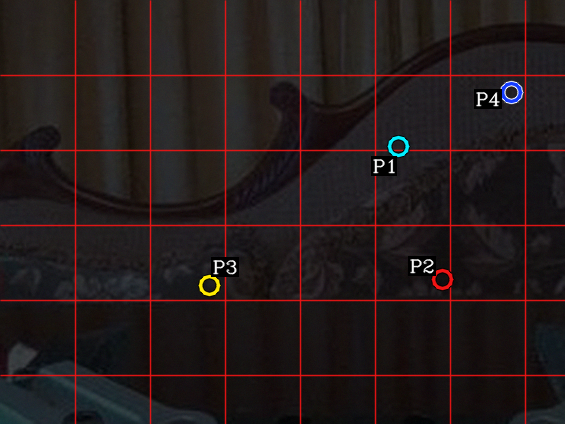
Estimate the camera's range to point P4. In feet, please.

5.9 feet.

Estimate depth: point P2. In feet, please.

Roughly 5.2 feet from the viewpoint.

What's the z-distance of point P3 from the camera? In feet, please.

Estimated at 5.5 feet.

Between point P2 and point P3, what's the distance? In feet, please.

Close to 1.5 feet.

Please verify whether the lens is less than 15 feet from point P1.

yes

